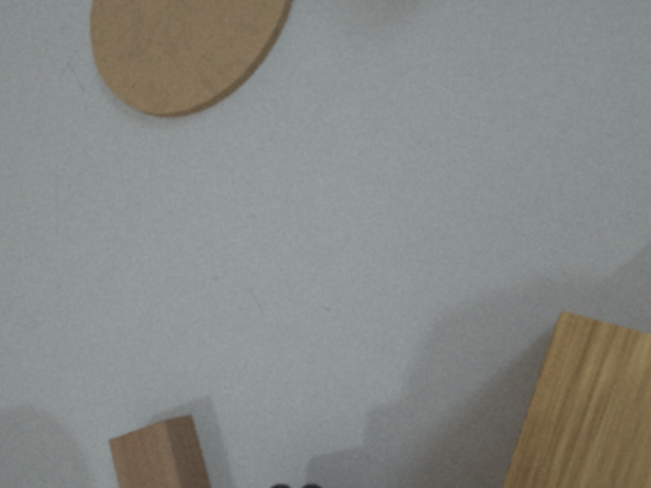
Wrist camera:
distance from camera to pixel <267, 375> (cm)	16.3
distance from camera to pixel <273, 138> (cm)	17.7
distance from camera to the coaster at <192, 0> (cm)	19.4
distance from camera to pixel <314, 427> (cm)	15.5
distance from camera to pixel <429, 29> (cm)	16.3
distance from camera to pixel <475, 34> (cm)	15.8
